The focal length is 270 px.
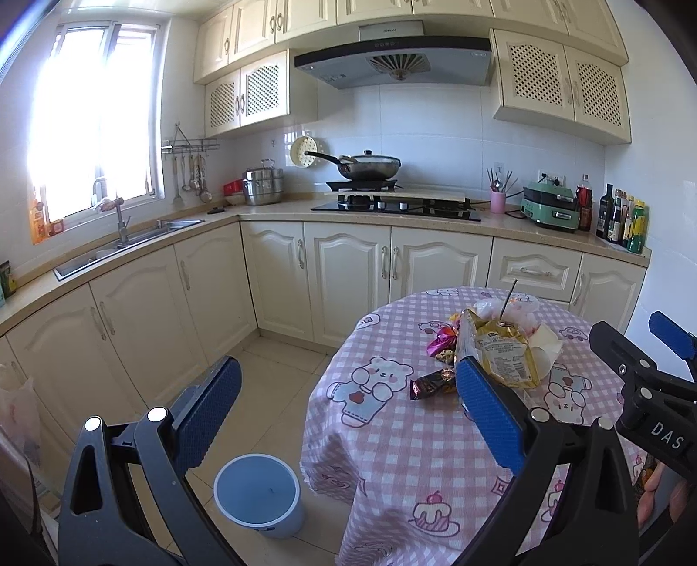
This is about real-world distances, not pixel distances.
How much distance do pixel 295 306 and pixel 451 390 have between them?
1186mm

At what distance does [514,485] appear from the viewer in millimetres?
46

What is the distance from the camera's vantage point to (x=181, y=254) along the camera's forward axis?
1.024 m

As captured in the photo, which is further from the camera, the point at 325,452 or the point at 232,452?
the point at 232,452

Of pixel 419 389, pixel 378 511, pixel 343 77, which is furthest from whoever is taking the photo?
pixel 343 77

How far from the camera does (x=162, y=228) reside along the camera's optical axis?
3.924 feet

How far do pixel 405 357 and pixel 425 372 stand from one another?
4.4cm

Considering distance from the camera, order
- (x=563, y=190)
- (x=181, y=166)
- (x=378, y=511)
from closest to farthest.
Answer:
(x=378, y=511), (x=563, y=190), (x=181, y=166)

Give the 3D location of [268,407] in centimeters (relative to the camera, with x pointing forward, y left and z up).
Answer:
(113.3, 37.2, -57.9)

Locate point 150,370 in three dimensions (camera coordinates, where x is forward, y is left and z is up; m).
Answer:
(0.900, 0.867, -0.379)

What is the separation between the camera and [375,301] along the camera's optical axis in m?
1.224

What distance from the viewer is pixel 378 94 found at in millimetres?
1331

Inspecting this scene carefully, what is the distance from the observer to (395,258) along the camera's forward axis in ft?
3.613

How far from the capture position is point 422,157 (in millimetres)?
1395

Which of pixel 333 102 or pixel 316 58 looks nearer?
pixel 316 58

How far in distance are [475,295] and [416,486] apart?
1.523 ft

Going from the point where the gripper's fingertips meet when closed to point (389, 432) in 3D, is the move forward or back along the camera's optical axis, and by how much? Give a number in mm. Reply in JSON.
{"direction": "forward", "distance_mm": 144}

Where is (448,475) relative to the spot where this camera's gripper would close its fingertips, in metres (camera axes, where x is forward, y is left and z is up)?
(0.081, -0.104, -0.163)

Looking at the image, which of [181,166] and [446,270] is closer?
[446,270]

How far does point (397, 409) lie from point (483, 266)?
839mm

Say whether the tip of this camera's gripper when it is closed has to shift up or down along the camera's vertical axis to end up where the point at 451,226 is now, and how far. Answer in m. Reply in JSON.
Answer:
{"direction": "up", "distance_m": 0.253}

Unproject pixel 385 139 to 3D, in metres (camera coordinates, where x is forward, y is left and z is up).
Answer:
(1.433, -0.222, 0.861)

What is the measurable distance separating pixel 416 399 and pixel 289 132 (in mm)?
1855

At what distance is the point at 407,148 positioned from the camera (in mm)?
1409

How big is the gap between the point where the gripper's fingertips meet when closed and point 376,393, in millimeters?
236

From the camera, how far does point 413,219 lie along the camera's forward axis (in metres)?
1.002

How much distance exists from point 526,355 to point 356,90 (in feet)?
5.534
